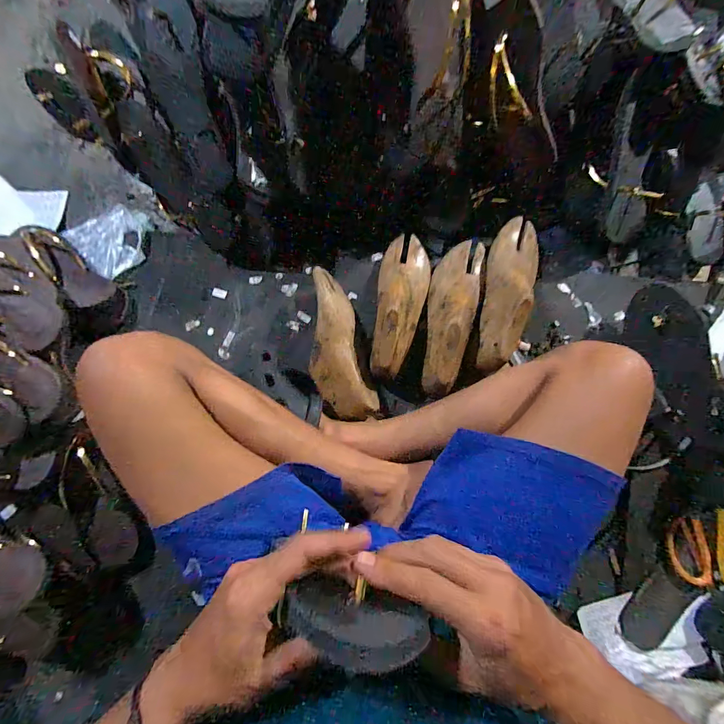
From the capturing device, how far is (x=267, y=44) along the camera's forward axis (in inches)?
18.35

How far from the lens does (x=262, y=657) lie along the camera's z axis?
228mm

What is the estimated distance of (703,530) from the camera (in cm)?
51.8

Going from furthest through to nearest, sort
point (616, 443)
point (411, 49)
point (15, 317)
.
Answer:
point (15, 317)
point (411, 49)
point (616, 443)

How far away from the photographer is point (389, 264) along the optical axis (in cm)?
58.7

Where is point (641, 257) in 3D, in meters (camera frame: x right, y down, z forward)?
(0.433, -0.162, 0.576)

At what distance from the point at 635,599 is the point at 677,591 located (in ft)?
0.193

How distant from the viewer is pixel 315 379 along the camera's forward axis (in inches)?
22.65

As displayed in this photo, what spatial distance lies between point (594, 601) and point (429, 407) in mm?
358

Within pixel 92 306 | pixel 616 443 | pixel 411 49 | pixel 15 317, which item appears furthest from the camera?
pixel 92 306

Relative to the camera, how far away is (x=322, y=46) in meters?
0.471

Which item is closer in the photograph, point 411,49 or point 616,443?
point 616,443

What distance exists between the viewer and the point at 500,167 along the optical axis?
1.794 feet

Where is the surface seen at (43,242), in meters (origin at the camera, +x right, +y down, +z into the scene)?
(-0.515, -0.193, 0.632)

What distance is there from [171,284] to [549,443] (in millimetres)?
618

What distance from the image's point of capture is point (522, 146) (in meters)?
0.529

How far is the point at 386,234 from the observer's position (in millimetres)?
605

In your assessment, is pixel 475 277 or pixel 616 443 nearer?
pixel 616 443

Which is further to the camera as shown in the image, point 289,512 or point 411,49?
point 411,49

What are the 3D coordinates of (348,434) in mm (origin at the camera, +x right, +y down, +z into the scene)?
(-18, 100, 522)

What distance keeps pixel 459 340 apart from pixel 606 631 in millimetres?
453

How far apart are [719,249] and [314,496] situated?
0.686 meters

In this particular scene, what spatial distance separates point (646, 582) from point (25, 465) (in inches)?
34.40
